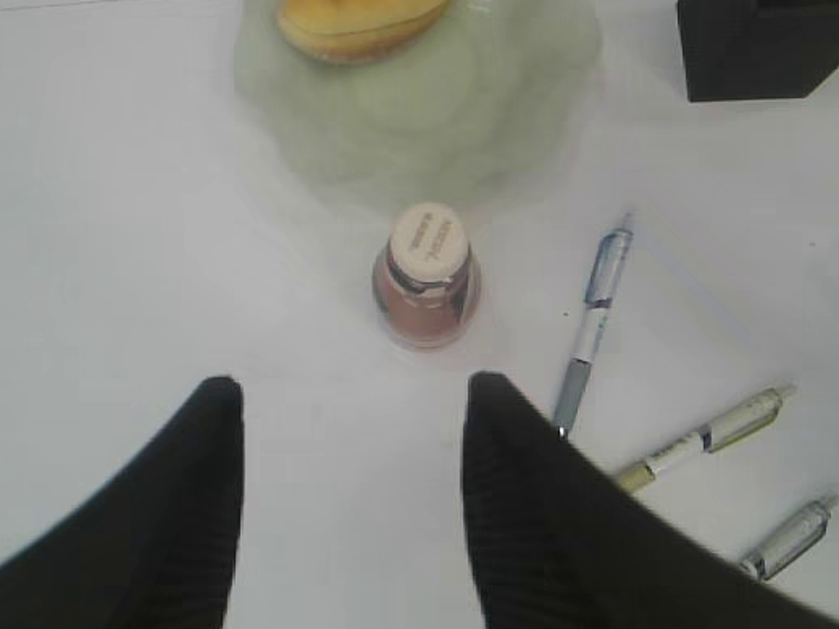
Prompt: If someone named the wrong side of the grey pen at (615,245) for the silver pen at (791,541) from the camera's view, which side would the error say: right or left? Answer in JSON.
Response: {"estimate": "left"}

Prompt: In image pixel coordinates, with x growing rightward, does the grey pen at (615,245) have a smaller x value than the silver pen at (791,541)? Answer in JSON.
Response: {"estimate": "yes"}

